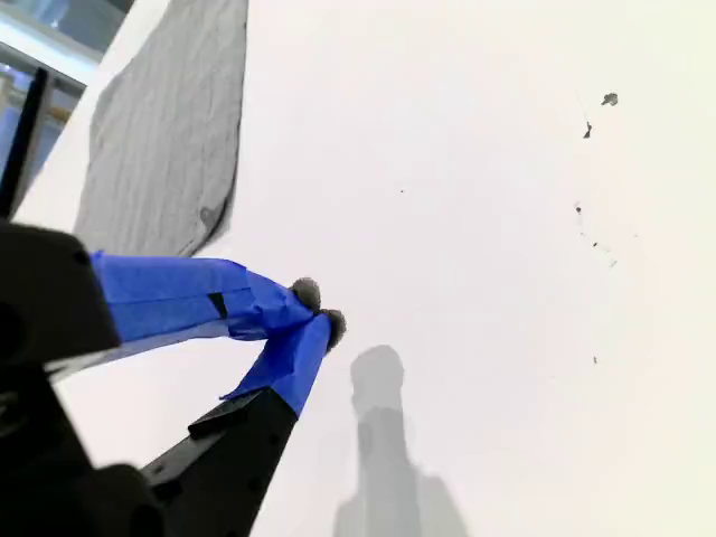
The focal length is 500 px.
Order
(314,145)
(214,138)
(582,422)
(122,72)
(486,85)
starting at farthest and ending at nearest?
(122,72) > (214,138) > (314,145) > (486,85) > (582,422)

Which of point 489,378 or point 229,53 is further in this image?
point 229,53

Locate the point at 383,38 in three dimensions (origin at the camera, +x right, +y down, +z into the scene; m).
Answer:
(0.008, -0.088, 0.195)

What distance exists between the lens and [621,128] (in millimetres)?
115

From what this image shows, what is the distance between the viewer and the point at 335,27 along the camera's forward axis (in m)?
0.227

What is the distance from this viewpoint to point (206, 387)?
0.728 feet

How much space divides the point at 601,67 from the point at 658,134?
0.025m

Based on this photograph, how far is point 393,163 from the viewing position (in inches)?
6.69

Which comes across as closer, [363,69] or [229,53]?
[363,69]

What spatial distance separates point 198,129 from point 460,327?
24.5 cm

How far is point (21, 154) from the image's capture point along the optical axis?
1553mm

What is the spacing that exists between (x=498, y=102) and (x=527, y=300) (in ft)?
0.193

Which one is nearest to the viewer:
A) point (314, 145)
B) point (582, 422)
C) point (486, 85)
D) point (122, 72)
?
point (582, 422)

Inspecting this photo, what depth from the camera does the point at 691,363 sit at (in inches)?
3.70

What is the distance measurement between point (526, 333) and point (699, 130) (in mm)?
55

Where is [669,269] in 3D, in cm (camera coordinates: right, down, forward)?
(6.1, 0.0, 10.0)

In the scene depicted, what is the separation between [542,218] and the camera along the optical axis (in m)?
0.123

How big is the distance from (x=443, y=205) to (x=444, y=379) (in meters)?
0.050

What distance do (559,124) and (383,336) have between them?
0.247 ft

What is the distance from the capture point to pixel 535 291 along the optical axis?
120 millimetres

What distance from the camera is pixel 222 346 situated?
222 millimetres

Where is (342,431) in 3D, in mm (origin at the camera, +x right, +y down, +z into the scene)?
(-6, 50, 154)
